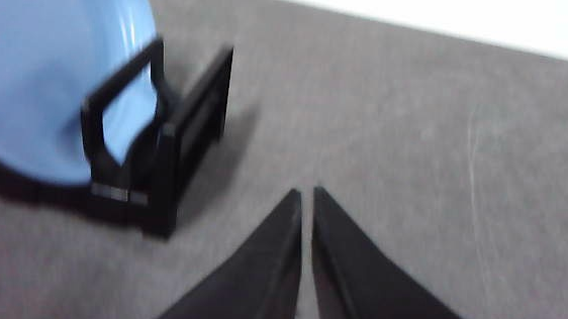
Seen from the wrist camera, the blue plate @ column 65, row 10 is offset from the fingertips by 167 mm to the left.
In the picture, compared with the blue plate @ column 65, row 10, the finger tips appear lower.
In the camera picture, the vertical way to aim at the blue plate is up.
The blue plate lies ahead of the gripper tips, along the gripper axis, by 214 mm.
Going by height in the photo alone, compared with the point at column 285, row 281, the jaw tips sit higher.
